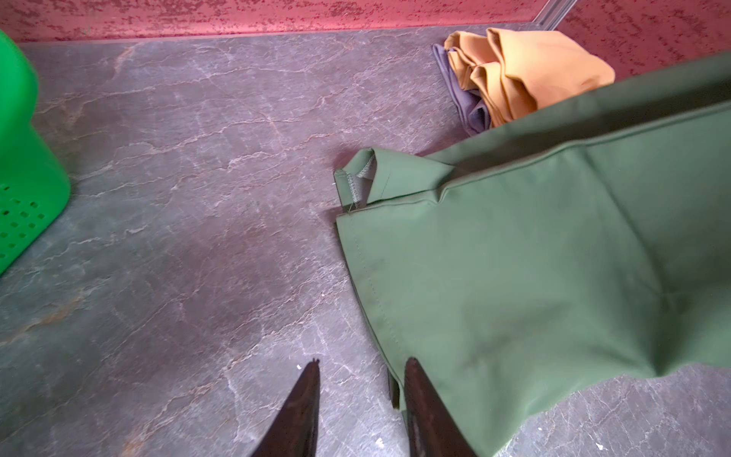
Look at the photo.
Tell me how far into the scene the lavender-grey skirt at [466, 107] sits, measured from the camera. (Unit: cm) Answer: 35.6 cm
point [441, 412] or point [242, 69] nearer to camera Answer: Point [441, 412]
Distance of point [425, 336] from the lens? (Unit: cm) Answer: 22.2 cm
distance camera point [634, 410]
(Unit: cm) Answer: 25.4 cm
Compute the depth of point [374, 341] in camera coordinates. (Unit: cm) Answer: 21.9 cm
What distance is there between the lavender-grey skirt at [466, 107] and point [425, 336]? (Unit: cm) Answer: 29.3 cm
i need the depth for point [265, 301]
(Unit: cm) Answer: 21.3 cm
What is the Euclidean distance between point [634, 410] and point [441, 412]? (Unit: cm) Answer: 33.4 cm
